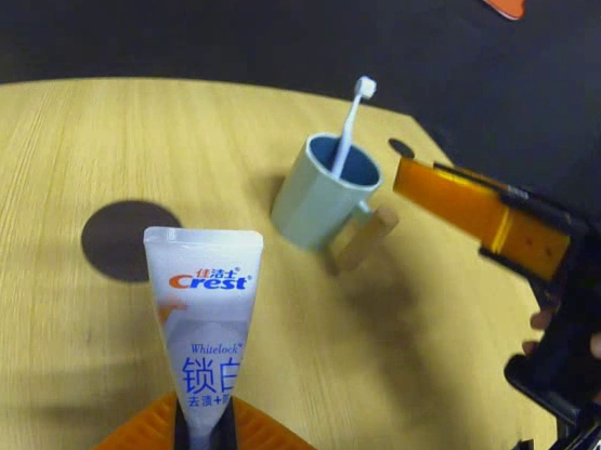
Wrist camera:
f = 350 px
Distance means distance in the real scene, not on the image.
Q1. distance from the spot at x=47, y=429 to the spot at x=147, y=194?
A1. It comes to 0.301 m.

Q2. Estimate how far from the lens the spot at x=119, y=168 is.
A2. Estimated at 0.377 m.

Q3. What's the range from the camera to the spot at x=76, y=387?
A3. Around 0.205 m.

Q4. whats closer to the camera the spot at x=47, y=429 or the spot at x=147, y=194
A4. The spot at x=47, y=429 is the nearer one.

Q5. Of the spot at x=110, y=87 and the spot at x=193, y=210, is the latter farther from the camera? Write 1 for yes and 0 for no.
A5. 0

Q6. Along the viewing direction, how far away is the spot at x=168, y=69?
A6. The camera is 0.511 m from the spot at x=168, y=69.

